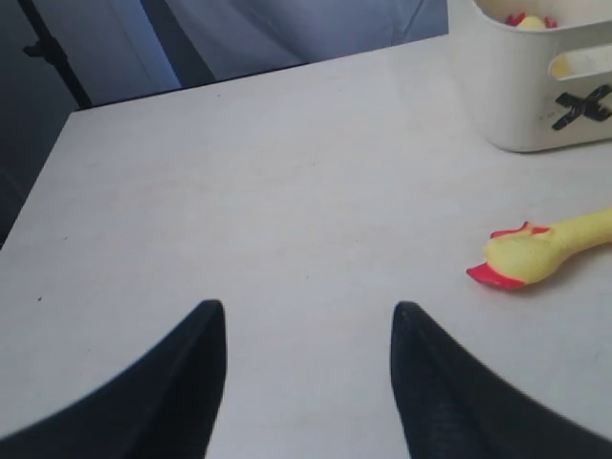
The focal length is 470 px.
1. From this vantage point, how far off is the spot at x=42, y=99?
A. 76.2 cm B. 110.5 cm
B. 110.5 cm
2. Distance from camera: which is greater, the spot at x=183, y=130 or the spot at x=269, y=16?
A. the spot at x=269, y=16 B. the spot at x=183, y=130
A. the spot at x=269, y=16
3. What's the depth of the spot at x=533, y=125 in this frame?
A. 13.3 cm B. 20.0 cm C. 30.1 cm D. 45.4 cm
D. 45.4 cm
